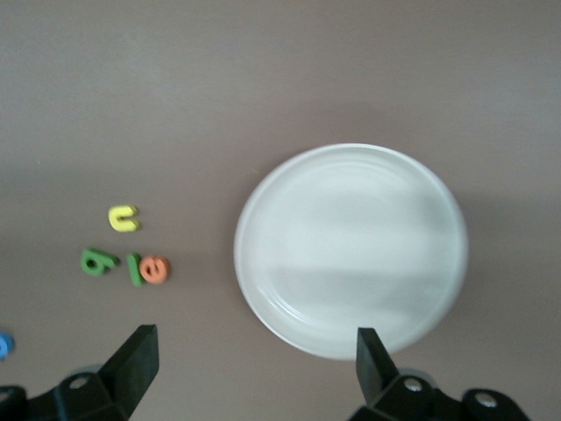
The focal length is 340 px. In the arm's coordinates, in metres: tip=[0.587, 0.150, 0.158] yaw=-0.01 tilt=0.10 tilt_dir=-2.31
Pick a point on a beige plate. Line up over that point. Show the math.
Beige plate: pixel (351, 249)
Where the gripper would land: (280, 244)
Error right in the image: about 0.066 m
Error up in the image: about -0.004 m
Image right, in the arm's axes = (cos(yaw), sin(yaw)) = (cos(-0.01), sin(-0.01)) = (1.000, -0.010)
Image up, in the arm's axes = (-sin(yaw), cos(yaw)) = (0.010, 1.000)
Move = error right * image right + error up * image up = 0.066 * (1.000, -0.010) + (-0.004) * (0.010, 1.000) = (0.066, -0.005) m
New position = tip + move = (0.587, 0.150) + (0.066, -0.005) = (0.653, 0.145) m
Length of the move = sqrt(0.066^2 + (-0.005)^2) = 0.066 m
Lined up before the move (within 0.02 m)? 0.066 >= 0.02, so no
